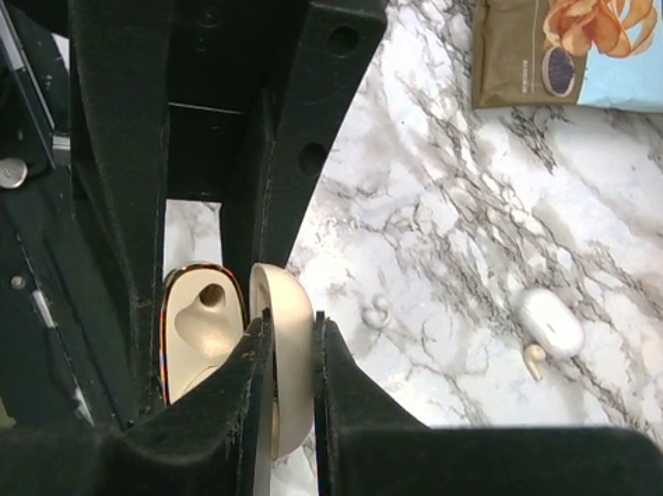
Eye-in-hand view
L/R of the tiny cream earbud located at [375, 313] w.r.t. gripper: right
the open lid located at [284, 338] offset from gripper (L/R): 0.3 centimeters to the left
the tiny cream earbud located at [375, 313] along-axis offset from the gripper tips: 19.5 centimeters
